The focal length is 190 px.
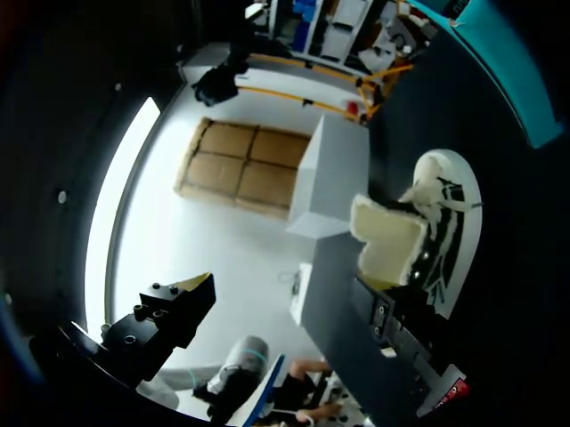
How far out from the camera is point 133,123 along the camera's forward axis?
1.174 metres

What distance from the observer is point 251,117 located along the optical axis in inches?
73.15

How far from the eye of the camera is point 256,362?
307mm

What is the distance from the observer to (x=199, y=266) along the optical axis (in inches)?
58.47

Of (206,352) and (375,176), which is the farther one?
(206,352)

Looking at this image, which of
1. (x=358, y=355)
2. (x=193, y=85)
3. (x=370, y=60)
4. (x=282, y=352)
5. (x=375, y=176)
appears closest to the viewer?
(x=358, y=355)

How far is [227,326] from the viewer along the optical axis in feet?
4.580

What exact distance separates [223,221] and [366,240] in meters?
1.528

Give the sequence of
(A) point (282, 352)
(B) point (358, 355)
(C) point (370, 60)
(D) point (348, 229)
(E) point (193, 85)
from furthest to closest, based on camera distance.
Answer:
(C) point (370, 60)
(A) point (282, 352)
(E) point (193, 85)
(D) point (348, 229)
(B) point (358, 355)

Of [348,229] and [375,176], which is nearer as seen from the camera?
[375,176]

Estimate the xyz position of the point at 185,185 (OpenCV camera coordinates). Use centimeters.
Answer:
(-86.6, -22.3, 148.9)

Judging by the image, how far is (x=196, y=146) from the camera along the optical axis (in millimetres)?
1571

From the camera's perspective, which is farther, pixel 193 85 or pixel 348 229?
pixel 193 85

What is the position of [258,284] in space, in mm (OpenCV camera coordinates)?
(-219, 625, 1514)

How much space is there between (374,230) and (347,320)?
0.277m

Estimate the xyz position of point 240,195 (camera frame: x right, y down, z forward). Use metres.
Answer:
(-0.365, -0.129, 1.524)

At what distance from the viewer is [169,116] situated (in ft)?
5.866

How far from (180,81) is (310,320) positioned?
3.054 meters

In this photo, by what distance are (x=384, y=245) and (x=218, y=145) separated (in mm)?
1709

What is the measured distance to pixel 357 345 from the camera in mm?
279

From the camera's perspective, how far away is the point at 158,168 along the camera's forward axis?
1.625m

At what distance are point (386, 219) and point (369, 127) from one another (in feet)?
1.336

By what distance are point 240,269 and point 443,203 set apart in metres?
1.572
